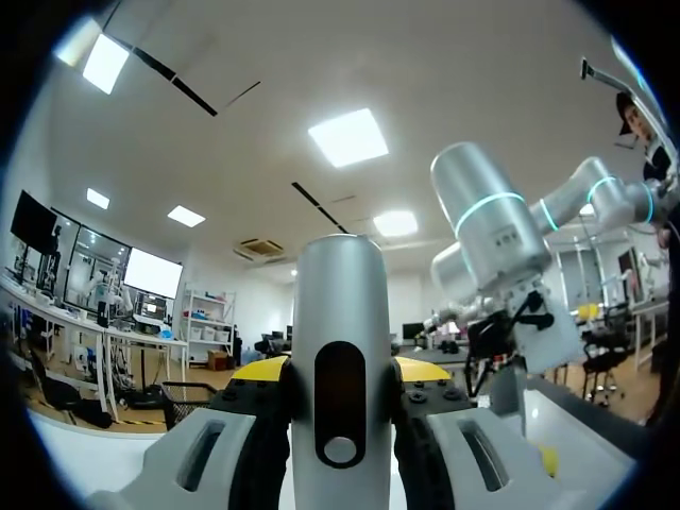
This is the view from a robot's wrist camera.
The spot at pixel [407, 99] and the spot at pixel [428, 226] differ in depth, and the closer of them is the spot at pixel [407, 99].
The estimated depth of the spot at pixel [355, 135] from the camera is 1.8 m.
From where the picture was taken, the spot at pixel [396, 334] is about 4.6 m away.
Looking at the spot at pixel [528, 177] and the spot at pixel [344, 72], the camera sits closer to the spot at pixel [344, 72].
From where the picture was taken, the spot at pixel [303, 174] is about 2.4 m away.
